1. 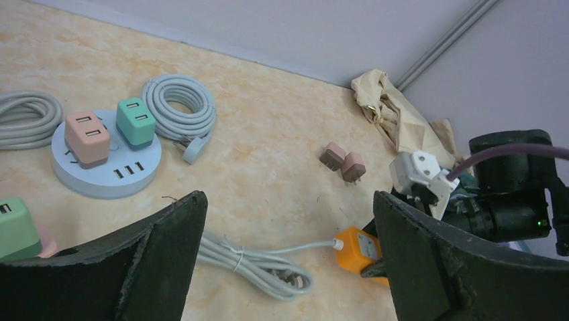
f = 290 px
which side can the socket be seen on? Left
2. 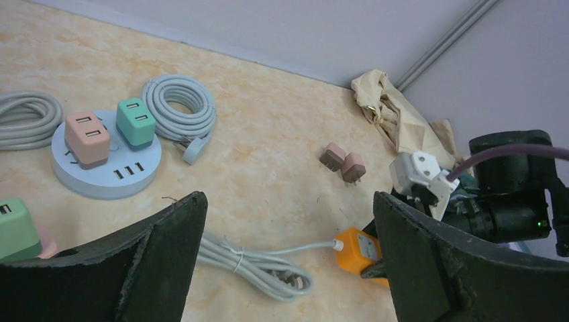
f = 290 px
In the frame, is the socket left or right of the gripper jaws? Left
